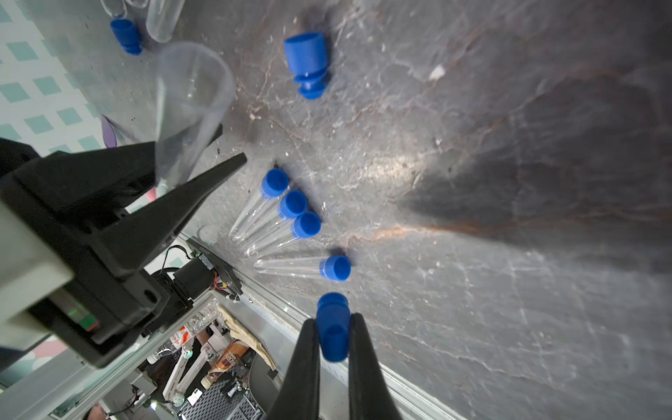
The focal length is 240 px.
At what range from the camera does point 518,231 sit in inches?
3.28

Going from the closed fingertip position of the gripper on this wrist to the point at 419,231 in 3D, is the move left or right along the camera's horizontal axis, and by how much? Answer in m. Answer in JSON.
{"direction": "right", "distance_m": 0.041}

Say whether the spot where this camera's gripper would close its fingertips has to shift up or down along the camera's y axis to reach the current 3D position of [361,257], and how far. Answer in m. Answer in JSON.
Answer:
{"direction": "up", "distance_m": 0.018}

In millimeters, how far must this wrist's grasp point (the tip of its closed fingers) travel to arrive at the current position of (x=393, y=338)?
105

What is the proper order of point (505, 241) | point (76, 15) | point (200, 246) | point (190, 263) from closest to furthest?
point (505, 241)
point (76, 15)
point (190, 263)
point (200, 246)

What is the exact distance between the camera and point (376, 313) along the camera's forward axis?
176 mm

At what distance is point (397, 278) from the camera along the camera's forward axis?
13.9 centimetres

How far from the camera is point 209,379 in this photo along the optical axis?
0.768 m

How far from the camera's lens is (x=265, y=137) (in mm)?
151

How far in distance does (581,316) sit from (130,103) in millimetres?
438

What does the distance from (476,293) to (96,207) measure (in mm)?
180

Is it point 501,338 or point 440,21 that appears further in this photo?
point 501,338

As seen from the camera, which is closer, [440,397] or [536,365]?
[536,365]

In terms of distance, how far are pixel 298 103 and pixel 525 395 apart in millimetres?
183

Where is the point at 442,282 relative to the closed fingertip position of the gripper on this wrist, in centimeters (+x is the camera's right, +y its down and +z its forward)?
(5.6, -1.4, 2.3)

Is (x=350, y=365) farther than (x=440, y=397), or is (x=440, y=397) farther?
(x=440, y=397)

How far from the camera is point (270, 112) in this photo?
13.5 centimetres

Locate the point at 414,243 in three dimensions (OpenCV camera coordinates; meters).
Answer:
(0.042, 0.018, 0.117)

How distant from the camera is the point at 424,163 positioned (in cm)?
9.2

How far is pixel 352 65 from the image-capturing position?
0.091 meters

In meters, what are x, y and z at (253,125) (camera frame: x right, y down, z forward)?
(-0.050, -0.047, 0.153)

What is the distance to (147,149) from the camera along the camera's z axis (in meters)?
0.120

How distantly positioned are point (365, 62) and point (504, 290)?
0.102 meters

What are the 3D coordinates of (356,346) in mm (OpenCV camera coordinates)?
(8, 43, 76)

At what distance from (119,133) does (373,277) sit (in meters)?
0.539

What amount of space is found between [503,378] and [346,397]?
0.380ft

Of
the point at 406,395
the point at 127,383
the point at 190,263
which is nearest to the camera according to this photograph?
the point at 406,395
